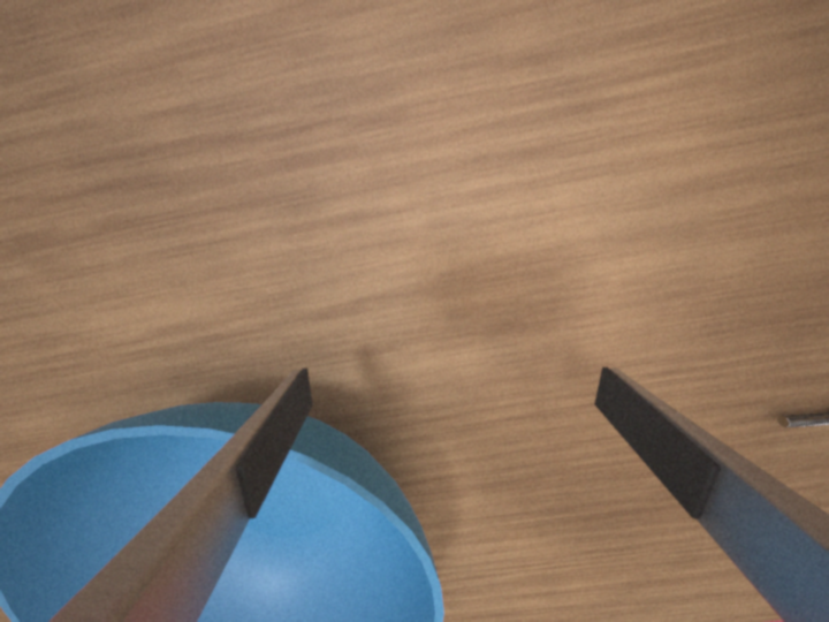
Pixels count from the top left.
(1) how far ahead of the gripper tips is the bowl located at <279, 553> along its axis
Solution: Something like 3.4 centimetres.
(2) how far ahead of the gripper tips is the bolt located at <804, 419> along its axis
Solution: Something like 3.2 centimetres.
(3) how far ahead of the gripper tips is the spot at <319, 339> along its axis
Solution: Something like 4.2 centimetres.
